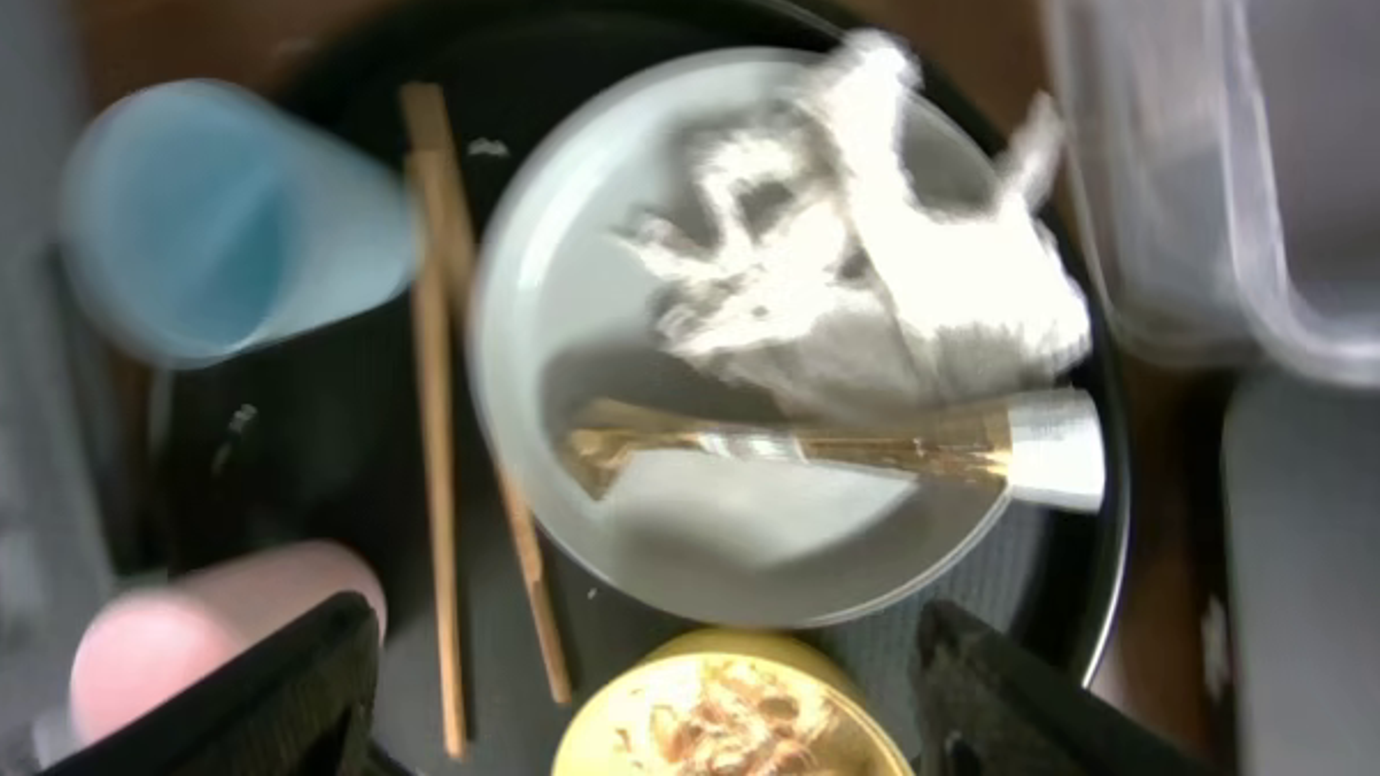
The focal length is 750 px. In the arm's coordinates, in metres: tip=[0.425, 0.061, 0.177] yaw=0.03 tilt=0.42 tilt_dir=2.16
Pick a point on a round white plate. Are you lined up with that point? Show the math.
Round white plate: pixel (598, 295)
Spot straight below the gripper: (748, 435)
Gap right in the picture ~ -0.057 m
Gap up in the picture ~ 0.046 m
Picture right, in the arm's axes = (cos(yaw), sin(yaw)) = (cos(0.03), sin(0.03)) = (1.000, 0.030)
Picture up, in the arm's axes = (-sin(yaw), cos(yaw)) = (-0.030, 1.000)
Move = gap right * picture right + gap up * picture up = -0.057 * (1.000, 0.030) + 0.046 * (-0.030, 1.000) = (-0.058, 0.044) m
New position = tip + move = (0.425, 0.061) + (-0.058, 0.044) = (0.367, 0.105) m
Distance to move = sqrt((-0.058)**2 + 0.044**2) = 0.073 m
Lined up (within 0.02 m)? 0.073 >= 0.02, so no
